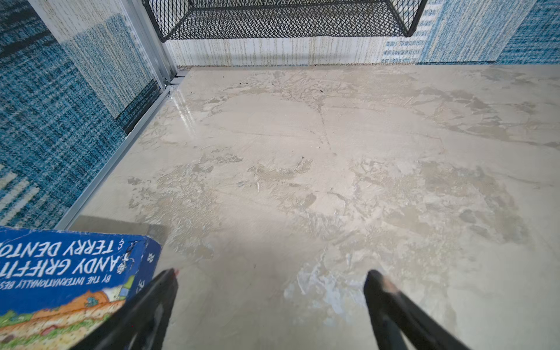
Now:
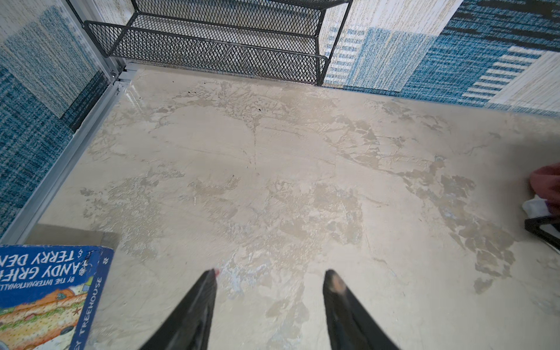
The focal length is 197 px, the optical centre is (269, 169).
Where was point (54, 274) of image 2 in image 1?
[87, 270]
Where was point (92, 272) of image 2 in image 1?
[133, 270]
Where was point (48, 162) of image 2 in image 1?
[100, 162]
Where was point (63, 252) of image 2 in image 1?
[101, 242]
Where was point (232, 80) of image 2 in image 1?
[284, 69]
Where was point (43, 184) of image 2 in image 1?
[93, 183]
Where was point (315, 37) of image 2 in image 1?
[385, 0]
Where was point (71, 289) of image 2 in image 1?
[105, 292]
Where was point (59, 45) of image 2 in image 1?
[121, 48]
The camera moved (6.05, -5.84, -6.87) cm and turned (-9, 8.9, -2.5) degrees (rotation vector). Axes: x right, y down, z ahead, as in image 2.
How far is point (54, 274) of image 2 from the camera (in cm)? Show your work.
Same point in image 1: (87, 270)
Lens distortion: small, but non-square pixels can throw off triangulation
Estimated depth ≈ 19.9 cm
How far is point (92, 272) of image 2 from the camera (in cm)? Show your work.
Same point in image 1: (133, 270)
Lens distortion: small, but non-square pixels can throw off triangulation
Estimated depth ≈ 20.6 cm
